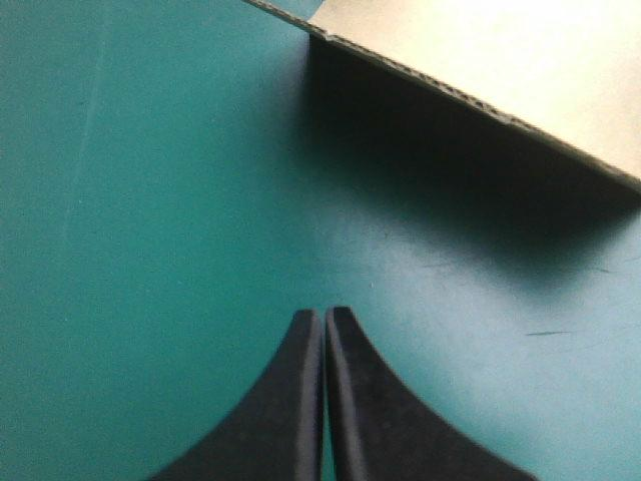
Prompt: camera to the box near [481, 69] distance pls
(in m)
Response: 0.219m

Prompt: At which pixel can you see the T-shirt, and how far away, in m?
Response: no T-shirt in this image

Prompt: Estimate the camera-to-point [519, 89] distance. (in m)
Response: 0.214m

